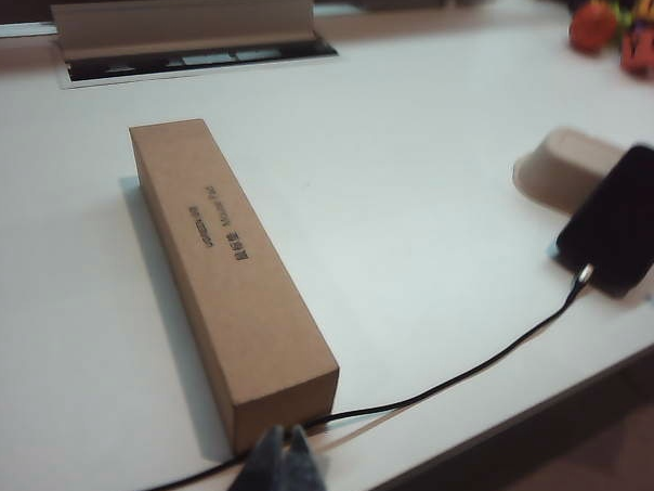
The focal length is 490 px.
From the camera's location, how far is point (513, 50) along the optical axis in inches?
34.14

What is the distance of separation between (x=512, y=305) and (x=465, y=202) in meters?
0.142

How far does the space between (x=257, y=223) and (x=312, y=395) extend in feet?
0.454

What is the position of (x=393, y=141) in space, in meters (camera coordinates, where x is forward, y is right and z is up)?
(0.607, 0.082, 0.129)

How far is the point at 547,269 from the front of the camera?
1.564ft

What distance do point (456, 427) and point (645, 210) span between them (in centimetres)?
30.4

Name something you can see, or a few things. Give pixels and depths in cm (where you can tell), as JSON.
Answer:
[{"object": "long brown cardboard box", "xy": [233, 281], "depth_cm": 33.1}, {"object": "black charging cable", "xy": [455, 378]}]

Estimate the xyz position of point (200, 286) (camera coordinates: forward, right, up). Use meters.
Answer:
(0.324, -0.083, -0.027)

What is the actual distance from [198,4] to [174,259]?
0.502 meters

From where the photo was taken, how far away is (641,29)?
83.6 cm

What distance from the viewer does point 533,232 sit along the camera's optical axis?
514mm

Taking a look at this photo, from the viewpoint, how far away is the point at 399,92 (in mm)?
700

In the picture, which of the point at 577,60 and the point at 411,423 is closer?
the point at 411,423

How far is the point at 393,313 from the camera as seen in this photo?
41.3cm

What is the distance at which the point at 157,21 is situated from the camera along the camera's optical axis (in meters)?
0.702

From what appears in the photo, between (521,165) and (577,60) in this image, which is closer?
(521,165)

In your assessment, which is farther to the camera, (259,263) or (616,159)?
(616,159)

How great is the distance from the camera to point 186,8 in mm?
710
